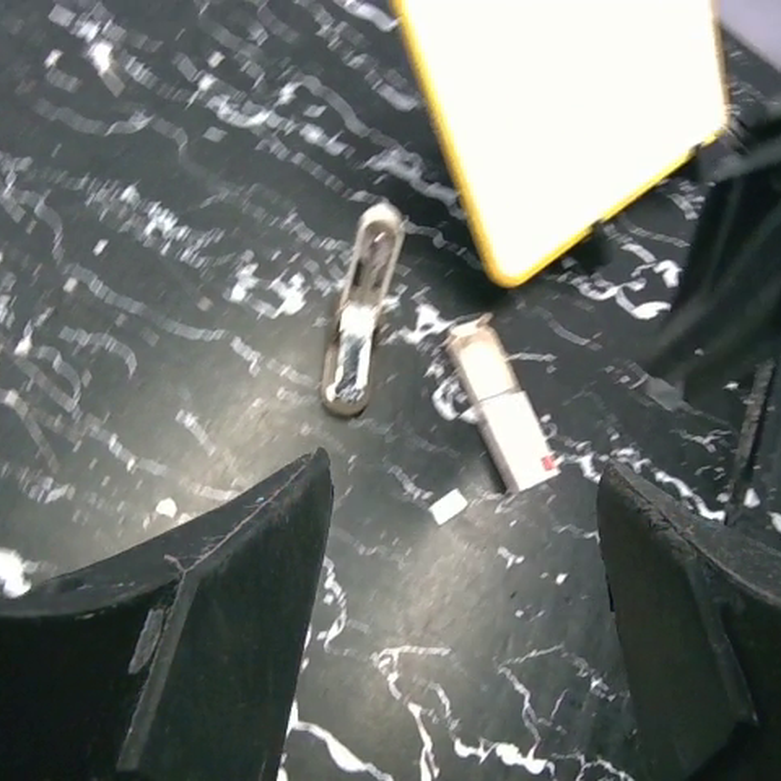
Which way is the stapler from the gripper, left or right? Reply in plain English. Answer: Left.
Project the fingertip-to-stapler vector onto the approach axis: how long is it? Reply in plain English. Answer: 18.6 cm from the fingertips.
